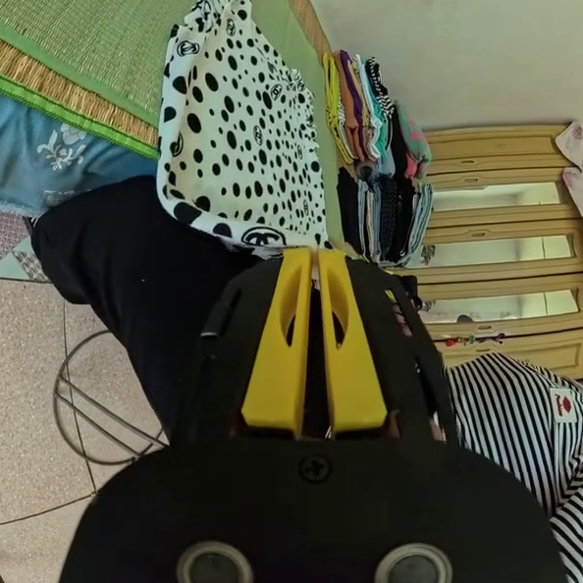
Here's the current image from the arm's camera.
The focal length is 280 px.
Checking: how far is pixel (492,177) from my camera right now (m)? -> 1.35
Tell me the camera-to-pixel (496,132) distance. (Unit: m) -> 1.31
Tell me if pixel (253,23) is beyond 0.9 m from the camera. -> no
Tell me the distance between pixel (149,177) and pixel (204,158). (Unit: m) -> 0.07
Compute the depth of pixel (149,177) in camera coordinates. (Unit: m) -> 0.30
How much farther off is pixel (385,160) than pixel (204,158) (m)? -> 0.90
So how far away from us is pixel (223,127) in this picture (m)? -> 0.35
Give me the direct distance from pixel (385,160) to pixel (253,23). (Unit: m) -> 1.00
